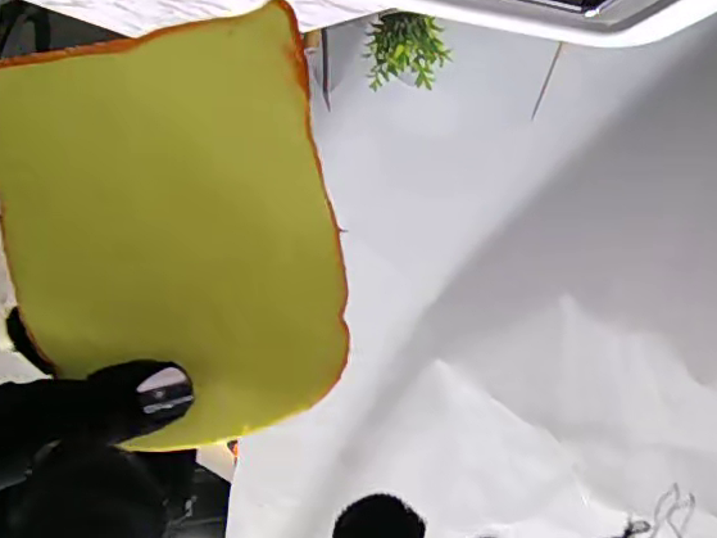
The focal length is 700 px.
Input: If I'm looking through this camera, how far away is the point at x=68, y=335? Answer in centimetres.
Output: It's 22.7 centimetres away.
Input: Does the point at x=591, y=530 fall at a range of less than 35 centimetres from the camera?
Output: no
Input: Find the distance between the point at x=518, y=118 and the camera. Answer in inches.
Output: Maybe 35.1 inches.
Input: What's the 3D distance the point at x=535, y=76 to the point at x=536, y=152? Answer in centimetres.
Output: Roughly 9.2 centimetres in a straight line.
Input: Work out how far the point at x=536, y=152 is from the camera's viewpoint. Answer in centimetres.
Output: Roughly 87.4 centimetres.
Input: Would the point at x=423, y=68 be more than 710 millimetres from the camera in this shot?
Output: yes
